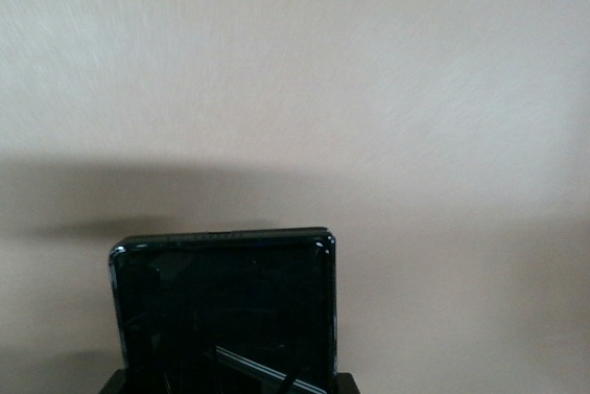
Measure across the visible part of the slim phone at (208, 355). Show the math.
True size: about 7.1 cm
Edges: (124, 357), (335, 353)
Apparent size = sqrt((335 - 124)^2 + (357 - 353)^2) = 211 px
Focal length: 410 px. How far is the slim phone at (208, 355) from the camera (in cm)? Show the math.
Distance = focal length * true size / apparent size = 410 * 7.1 / 211 = 13.8 cm
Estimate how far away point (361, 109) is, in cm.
17.7
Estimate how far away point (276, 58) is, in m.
0.159
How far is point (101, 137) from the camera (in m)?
0.145
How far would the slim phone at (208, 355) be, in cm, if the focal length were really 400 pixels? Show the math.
Distance = focal length * true size / apparent size = 400 * 7.1 / 211 = 13.5 cm
